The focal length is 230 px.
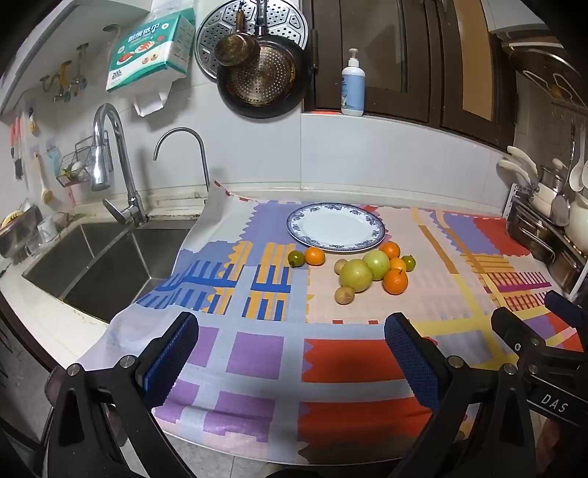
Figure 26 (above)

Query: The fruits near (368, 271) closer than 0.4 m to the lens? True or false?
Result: True.
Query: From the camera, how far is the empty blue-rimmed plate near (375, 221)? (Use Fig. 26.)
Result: 0.504 m.
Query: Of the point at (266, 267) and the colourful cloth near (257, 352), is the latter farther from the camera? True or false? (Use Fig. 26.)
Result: False.
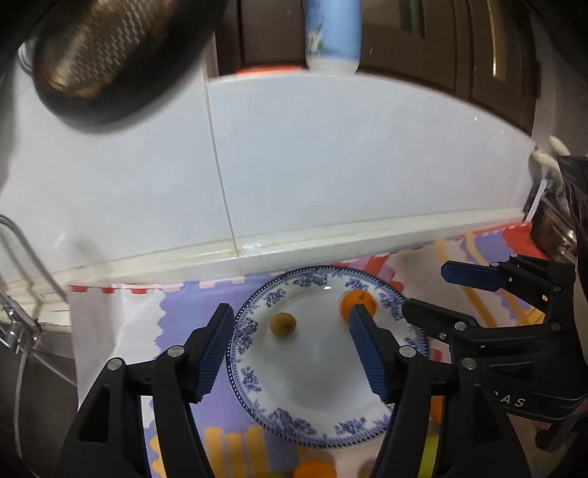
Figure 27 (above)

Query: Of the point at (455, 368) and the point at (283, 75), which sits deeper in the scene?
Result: The point at (283, 75).
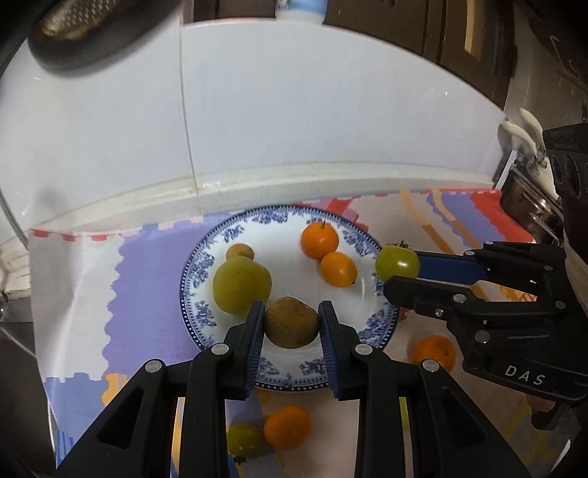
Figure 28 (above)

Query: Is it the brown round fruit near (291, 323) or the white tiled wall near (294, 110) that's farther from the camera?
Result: The white tiled wall.
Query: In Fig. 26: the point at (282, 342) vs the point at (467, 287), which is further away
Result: The point at (467, 287).
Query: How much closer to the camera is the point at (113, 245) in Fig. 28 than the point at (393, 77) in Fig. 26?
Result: 0.219 m.
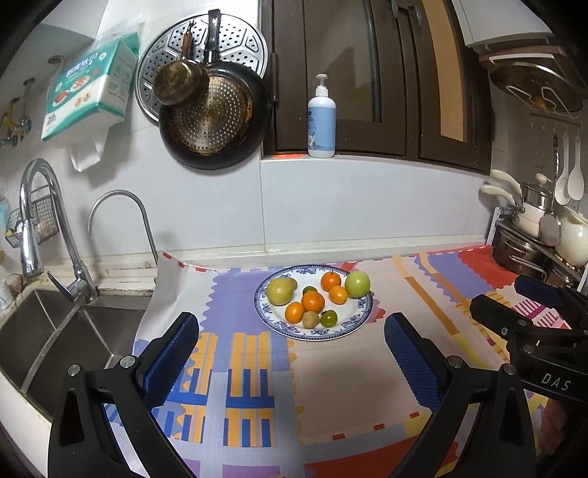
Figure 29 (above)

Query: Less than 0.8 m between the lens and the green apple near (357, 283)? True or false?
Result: True.
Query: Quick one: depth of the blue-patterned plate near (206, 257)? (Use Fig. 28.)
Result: 0.227 m.
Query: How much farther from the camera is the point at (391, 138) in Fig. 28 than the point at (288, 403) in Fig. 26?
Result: 0.086 m.
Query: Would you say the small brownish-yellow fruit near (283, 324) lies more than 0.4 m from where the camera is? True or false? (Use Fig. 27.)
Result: False.
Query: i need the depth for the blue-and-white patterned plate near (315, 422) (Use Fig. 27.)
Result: 0.159 m.
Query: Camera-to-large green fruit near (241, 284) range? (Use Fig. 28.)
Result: 0.169 m.
